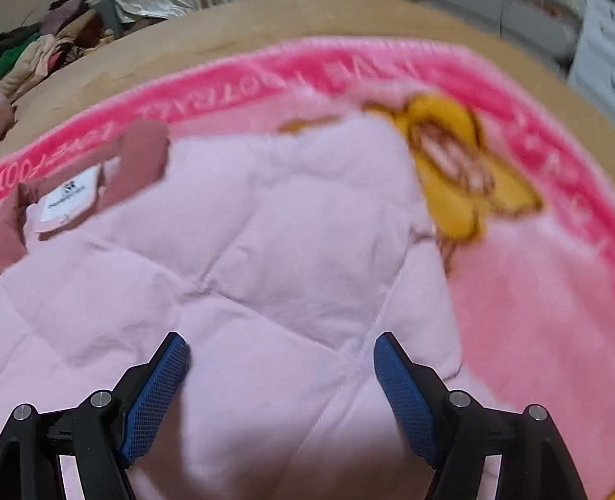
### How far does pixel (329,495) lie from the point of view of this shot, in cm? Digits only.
8

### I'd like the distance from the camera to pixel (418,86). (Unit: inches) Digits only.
11

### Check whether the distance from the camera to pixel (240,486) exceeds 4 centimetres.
yes

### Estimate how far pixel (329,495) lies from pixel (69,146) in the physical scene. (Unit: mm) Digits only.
481

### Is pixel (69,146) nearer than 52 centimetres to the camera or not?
yes

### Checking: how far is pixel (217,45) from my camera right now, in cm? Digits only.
48

